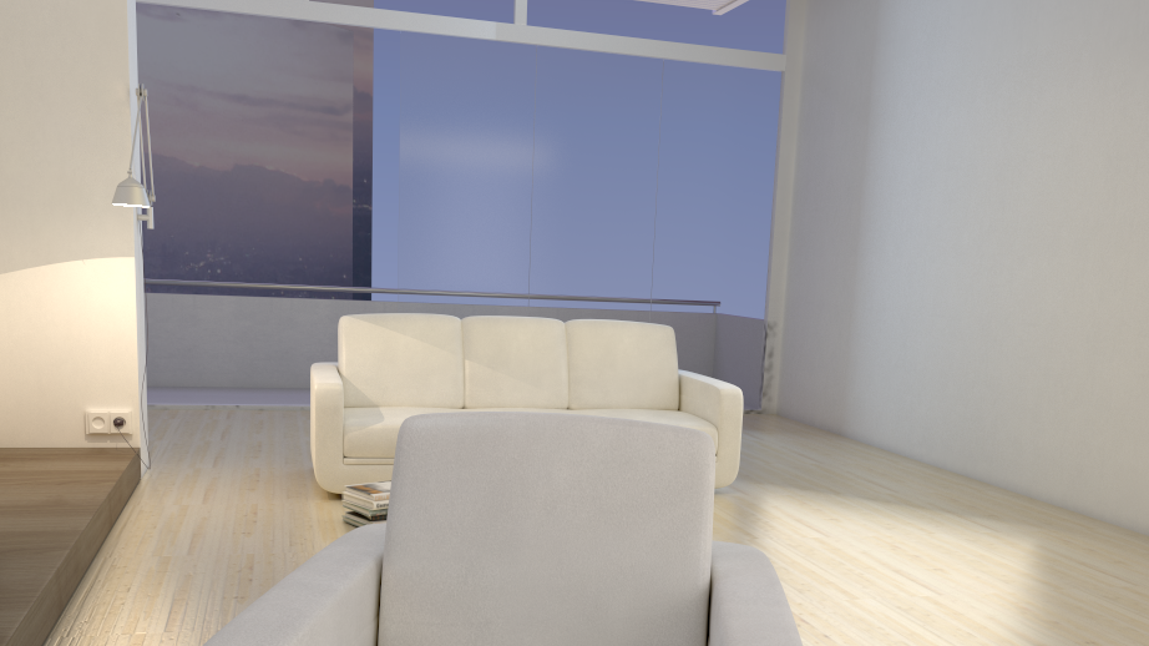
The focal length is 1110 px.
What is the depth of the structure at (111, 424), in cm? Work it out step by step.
Opposite edges: (84, 421), (131, 421)
Actual size ≈ 22.8 cm
Size in the image = 131 − 84 = 47 px
Depth = focal length × actual size ÷ size in the image = 1110 × 22.8 ÷ 47 = 538.5 cm
